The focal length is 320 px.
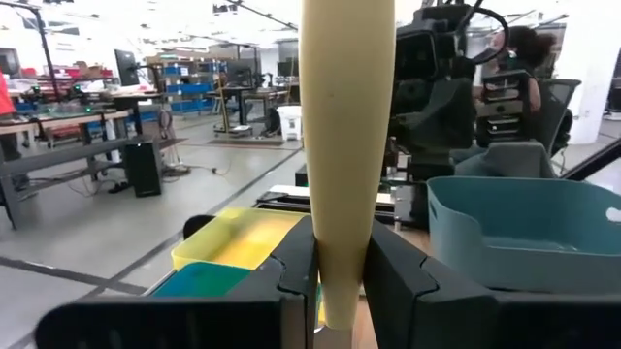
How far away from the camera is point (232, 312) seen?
1.35 inches

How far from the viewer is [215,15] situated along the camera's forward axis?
515.7 cm

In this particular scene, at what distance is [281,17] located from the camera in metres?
5.256

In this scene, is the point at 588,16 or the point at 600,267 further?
the point at 588,16

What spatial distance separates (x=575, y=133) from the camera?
3803mm

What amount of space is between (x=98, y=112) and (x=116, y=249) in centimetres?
185.9

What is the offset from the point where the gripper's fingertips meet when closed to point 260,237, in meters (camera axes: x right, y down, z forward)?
(-0.110, 0.098, 0.495)

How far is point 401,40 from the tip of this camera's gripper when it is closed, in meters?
0.242

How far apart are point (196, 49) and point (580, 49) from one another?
17.824 feet

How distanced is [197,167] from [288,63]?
245.3 cm

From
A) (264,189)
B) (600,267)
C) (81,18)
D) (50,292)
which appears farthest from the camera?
(81,18)

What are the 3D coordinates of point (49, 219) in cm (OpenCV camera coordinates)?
(-230.7, 37.5, 273.2)

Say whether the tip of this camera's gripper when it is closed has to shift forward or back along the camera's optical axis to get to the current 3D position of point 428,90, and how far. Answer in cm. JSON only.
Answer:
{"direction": "forward", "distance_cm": 18.1}

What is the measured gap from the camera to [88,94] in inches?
138.44

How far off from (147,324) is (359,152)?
0.047 meters

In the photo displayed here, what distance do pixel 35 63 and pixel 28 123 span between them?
1.873 metres

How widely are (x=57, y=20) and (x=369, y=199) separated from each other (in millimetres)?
6100

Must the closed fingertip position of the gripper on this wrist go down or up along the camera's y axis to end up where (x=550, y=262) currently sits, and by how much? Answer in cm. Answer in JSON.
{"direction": "down", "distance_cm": 9.5}

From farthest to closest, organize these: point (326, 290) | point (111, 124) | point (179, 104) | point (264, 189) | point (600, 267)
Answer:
point (179, 104) → point (111, 124) → point (264, 189) → point (600, 267) → point (326, 290)

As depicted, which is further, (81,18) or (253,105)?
(253,105)

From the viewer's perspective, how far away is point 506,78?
0.836ft

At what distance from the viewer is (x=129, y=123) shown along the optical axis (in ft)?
13.250

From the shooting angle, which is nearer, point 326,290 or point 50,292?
point 326,290

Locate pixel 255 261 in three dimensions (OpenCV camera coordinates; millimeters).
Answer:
(-99, 147, 546)

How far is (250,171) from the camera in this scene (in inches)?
158.54

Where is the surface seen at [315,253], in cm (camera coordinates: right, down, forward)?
(0.1, 1.9, 8.0)

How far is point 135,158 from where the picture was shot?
10.492ft
